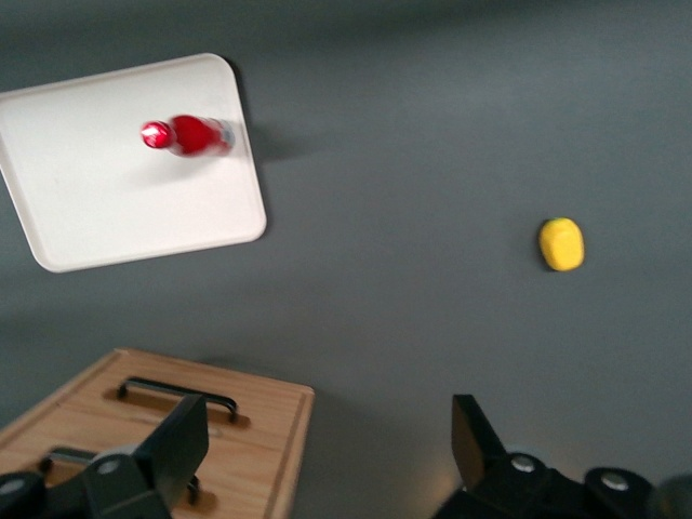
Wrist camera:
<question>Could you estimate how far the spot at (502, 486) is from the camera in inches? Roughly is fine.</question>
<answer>3 in.</answer>
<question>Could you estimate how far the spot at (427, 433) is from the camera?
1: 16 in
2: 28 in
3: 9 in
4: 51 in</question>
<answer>2</answer>
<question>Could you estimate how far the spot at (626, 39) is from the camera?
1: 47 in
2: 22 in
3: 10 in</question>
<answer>2</answer>
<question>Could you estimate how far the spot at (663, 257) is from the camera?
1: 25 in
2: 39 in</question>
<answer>1</answer>
